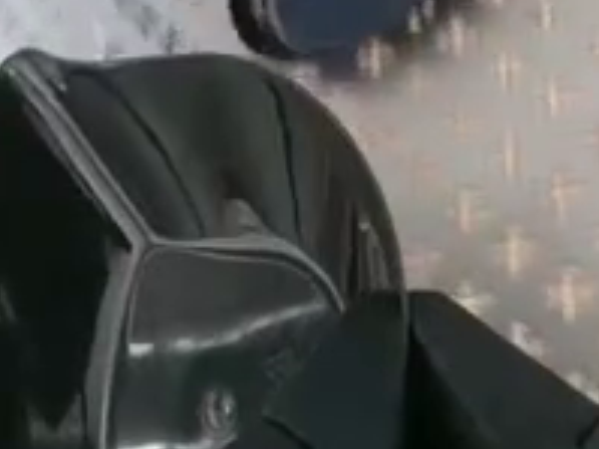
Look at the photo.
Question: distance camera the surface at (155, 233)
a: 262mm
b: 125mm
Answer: b

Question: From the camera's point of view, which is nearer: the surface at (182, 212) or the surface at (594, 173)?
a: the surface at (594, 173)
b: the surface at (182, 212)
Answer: b

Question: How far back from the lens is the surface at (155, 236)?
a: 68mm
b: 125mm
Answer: b

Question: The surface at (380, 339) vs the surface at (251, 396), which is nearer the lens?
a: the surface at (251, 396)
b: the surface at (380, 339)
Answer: b

